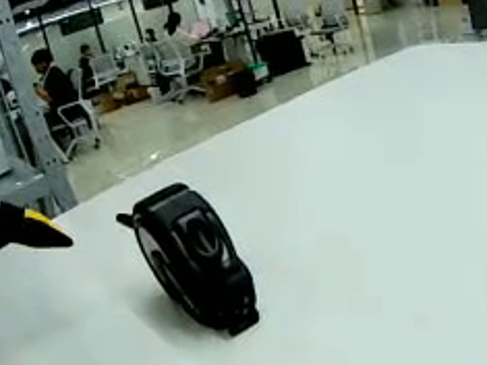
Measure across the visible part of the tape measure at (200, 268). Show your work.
Physical size ≈ 10.9 cm
Opposite edges: (151, 193), (242, 331)
Apparent size = √((242 − 151)² + (331 − 193)²) = 165 px
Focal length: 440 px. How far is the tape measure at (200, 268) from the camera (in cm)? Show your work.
Depth = focal length × physical size / apparent size = 440 × 10.9 / 165 = 29.1 cm
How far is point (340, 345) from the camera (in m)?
0.237
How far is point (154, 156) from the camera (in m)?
3.424
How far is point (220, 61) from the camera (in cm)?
512.8
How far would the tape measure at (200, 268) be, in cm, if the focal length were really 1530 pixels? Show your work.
Depth = focal length × physical size / apparent size = 1530 × 10.9 / 165 = 101.1 cm
